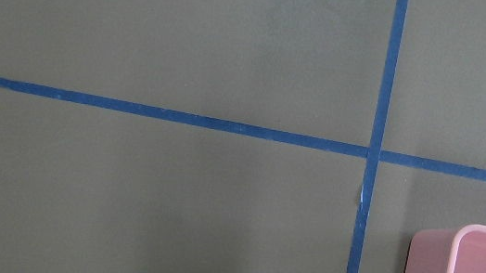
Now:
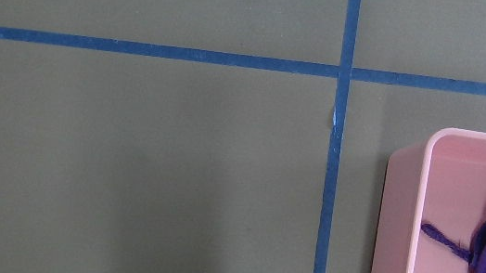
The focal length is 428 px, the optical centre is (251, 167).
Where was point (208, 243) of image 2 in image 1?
out of view
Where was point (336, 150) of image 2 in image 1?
[361, 226]
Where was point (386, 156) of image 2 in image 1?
[409, 235]
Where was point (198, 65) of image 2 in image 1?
[238, 137]
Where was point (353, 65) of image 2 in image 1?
[382, 147]
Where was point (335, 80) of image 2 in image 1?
[364, 160]
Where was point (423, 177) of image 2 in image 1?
[449, 268]
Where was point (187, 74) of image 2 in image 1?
[227, 144]
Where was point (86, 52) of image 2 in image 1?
[136, 117]
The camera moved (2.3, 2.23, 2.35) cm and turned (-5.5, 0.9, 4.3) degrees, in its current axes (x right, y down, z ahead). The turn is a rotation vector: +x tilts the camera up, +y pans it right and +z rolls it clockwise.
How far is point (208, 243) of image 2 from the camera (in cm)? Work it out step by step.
Same point in image 1: out of view, so can't triangulate
Estimated depth ≈ 36.4 cm
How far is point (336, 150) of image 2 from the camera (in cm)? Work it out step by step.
Same point in image 1: (361, 226)
Lens distortion: small
Corrected for the turn = (361, 226) rotated by (5.5, -0.9, -4.3) degrees = (356, 176)
Disparity in y = 176 − 150 = 26 px
Pixels from centre = 176 − 167 = 9 px
Depth = (focal length × move down − pixels from centre × move ahead) / disparity = (428 × 2.23 − 9 × 2.35) / 26 = (954.44 − 21.15) / 26 = 933.29 / 26 = 35.9 cm
